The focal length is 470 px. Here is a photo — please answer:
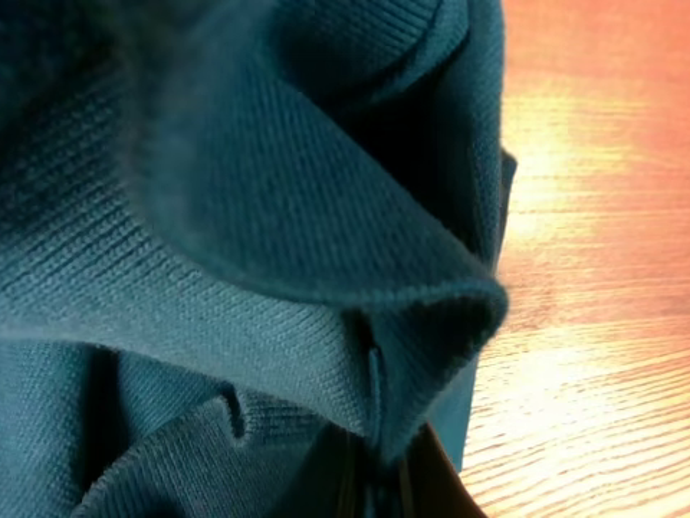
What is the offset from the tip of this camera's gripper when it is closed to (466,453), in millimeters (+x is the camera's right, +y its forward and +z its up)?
(59, 151, -71)

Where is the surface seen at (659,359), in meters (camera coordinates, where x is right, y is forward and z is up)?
(0.201, 0.281, -0.064)

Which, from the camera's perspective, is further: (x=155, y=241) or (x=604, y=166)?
(x=604, y=166)

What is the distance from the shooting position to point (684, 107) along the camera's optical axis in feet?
0.85

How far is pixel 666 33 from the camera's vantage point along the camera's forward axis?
24.6 cm

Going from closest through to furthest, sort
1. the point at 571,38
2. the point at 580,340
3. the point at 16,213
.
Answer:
the point at 16,213 < the point at 571,38 < the point at 580,340

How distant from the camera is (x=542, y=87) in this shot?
22.8cm

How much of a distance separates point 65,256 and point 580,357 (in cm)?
26.6

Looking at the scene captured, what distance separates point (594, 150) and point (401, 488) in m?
0.24

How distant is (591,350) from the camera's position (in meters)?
0.26

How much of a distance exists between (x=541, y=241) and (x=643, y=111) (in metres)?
0.10

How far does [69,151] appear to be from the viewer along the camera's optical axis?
6.6 cm

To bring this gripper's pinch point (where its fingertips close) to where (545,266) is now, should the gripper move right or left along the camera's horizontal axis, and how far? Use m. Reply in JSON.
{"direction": "right", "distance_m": 0.102}

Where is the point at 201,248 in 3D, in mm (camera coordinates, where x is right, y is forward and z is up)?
(-20, 69, 2)

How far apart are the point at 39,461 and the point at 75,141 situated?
0.15 m

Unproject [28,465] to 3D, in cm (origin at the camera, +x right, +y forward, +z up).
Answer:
(-10.6, 16.5, -7.0)

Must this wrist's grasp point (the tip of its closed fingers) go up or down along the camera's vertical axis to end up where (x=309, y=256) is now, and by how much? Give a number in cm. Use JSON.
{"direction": "up", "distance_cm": 3.4}

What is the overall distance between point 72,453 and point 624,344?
28.4 cm

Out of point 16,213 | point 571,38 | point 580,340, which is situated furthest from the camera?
point 580,340

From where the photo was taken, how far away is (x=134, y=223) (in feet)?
0.23

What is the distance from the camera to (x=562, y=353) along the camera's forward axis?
0.840 ft

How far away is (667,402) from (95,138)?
0.35 metres

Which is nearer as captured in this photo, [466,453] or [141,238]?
[141,238]

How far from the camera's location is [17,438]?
6.43 inches

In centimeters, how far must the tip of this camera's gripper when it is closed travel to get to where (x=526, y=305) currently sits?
17.5

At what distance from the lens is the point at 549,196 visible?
238 millimetres

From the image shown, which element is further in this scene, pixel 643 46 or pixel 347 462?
pixel 643 46
